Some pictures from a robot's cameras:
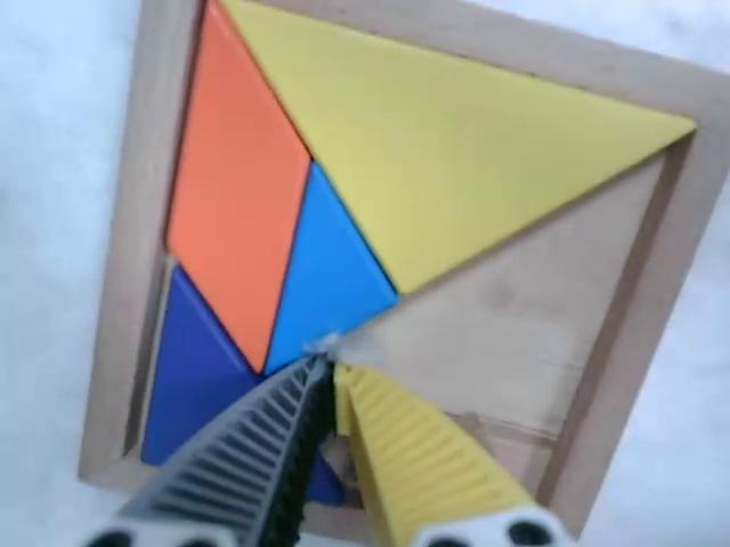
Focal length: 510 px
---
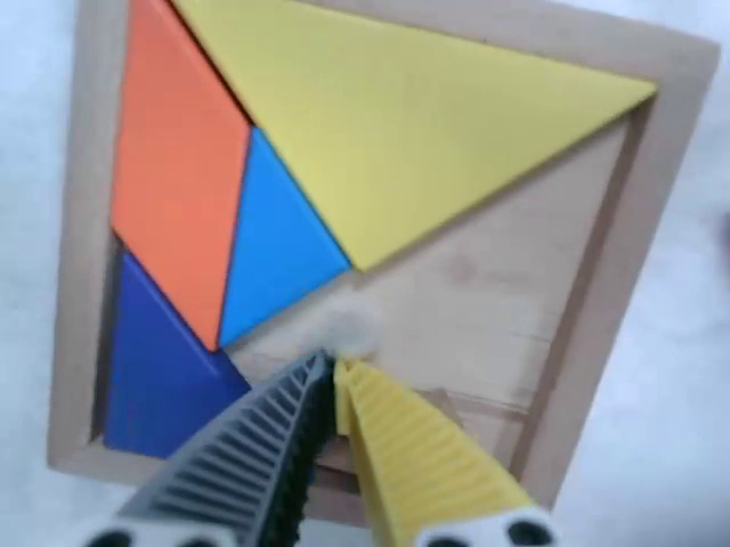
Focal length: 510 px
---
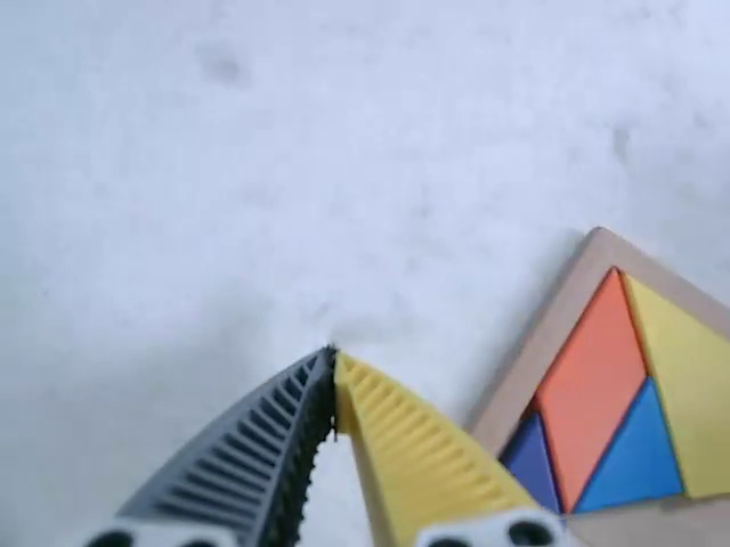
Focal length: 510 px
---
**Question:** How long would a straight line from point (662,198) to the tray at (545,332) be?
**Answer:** I get 6.7 centimetres.

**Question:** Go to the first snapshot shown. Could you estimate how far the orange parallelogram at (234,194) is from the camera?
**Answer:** 10.4 centimetres or so.

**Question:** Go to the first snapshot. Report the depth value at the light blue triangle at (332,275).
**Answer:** I'd estimate 10.8 centimetres.

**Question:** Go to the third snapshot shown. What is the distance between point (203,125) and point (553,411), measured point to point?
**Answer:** It comes to 14.7 centimetres.

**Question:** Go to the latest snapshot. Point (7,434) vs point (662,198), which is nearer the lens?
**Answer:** The nearer one is point (7,434).

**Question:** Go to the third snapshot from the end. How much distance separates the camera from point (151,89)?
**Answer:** Somewhere near 10.1 centimetres.

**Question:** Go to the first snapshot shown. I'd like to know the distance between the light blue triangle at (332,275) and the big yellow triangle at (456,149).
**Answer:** I'd say 3.6 centimetres.

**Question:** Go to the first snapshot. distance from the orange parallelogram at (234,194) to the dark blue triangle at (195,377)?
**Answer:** That's roughly 4.2 centimetres.

